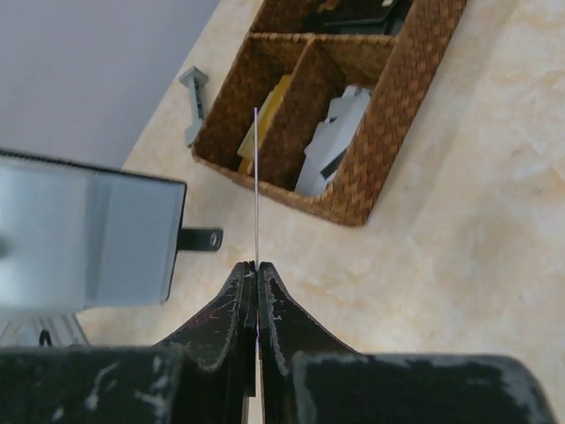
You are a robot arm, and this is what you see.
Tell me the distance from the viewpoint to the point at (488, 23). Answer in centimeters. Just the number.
37.3
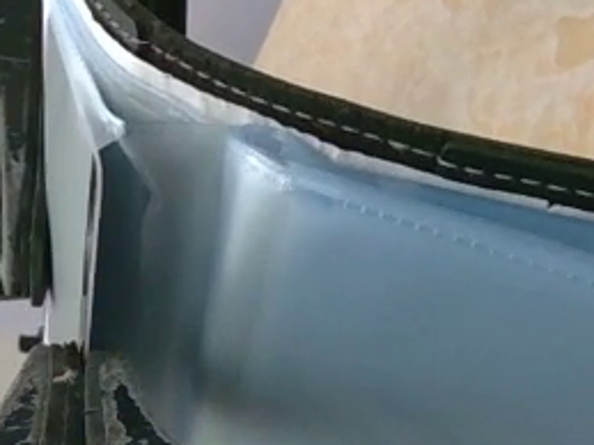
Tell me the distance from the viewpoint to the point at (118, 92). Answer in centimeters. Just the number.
12.2
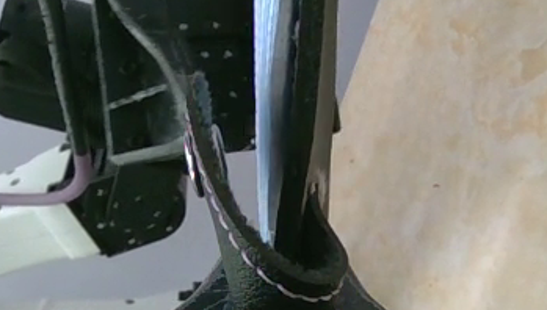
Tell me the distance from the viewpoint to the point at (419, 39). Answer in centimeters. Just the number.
64.5
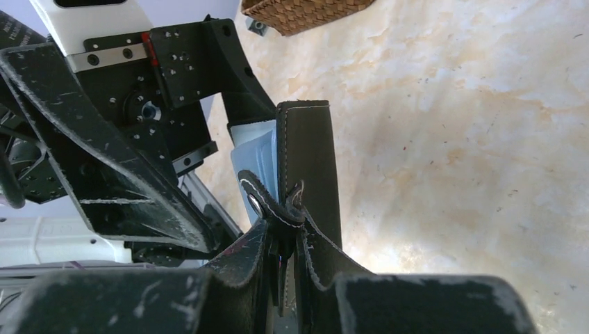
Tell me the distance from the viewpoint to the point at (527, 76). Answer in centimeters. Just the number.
20.0
